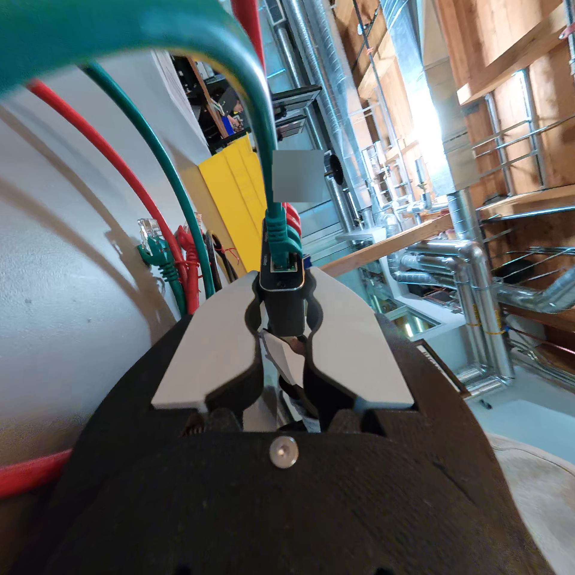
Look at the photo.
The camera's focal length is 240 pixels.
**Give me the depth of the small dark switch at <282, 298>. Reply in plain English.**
About 11.9 centimeters.

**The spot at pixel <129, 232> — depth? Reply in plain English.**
Looks like 14.5 centimeters.

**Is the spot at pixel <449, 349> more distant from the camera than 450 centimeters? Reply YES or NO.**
NO

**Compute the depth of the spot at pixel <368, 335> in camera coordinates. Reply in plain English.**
8.3 centimeters from the camera.

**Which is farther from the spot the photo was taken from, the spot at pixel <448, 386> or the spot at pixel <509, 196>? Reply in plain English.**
That would be the spot at pixel <509, 196>.

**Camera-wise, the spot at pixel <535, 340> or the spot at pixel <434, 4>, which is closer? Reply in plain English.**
It looks like the spot at pixel <434, 4> is nearer.

